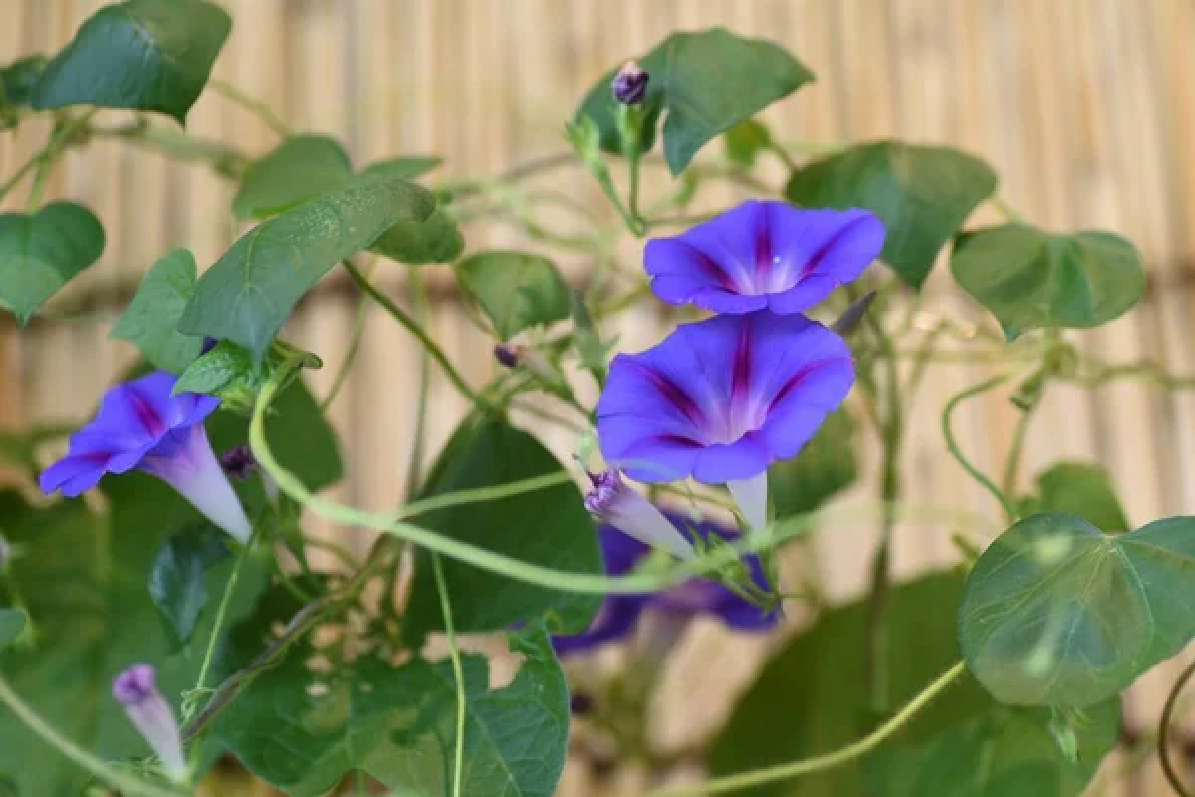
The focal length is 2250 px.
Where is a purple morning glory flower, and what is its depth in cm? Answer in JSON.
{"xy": [763, 258], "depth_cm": 54.3}
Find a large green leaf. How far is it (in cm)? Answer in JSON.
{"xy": [295, 258], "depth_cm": 48.6}
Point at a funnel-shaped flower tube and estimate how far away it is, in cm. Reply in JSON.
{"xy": [721, 397], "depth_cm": 52.1}
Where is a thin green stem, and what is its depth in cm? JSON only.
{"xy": [417, 333], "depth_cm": 57.0}
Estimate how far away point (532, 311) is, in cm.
57.6
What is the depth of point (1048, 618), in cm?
48.5
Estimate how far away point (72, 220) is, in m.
0.585
